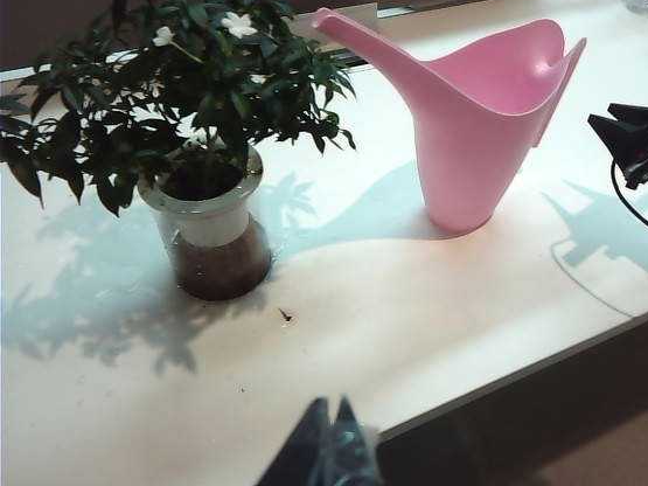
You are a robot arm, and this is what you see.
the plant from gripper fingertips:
0.315 m
